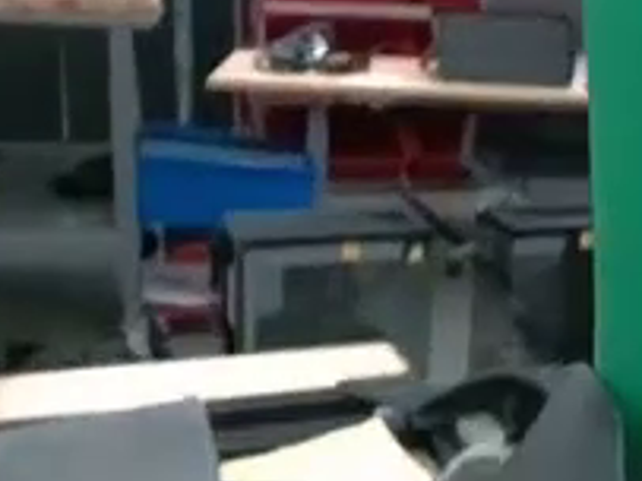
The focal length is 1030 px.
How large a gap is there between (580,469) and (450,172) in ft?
11.62

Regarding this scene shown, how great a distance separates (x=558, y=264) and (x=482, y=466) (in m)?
2.23

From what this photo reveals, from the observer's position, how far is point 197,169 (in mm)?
2856

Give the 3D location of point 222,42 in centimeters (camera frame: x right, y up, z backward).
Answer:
(-34.6, 75.2, -403.6)

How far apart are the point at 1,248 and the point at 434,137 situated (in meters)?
1.44

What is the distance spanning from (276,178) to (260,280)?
57.8 cm

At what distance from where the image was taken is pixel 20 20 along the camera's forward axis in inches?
96.12

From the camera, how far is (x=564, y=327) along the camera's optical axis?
2543 mm

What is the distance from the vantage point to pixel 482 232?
8.482 feet

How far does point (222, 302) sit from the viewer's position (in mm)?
2495

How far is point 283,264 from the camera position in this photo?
2363 millimetres

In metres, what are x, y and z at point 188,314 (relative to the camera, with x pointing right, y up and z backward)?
(-0.333, -0.198, -2.842)

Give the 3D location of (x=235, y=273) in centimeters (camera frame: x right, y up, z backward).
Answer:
(-17.5, -7.4, -235.3)

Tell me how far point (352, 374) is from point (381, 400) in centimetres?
8.7

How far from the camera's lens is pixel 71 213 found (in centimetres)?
304.7

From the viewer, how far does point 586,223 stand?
250.5 cm

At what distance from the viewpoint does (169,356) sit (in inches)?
112.89

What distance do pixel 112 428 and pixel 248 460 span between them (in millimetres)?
85
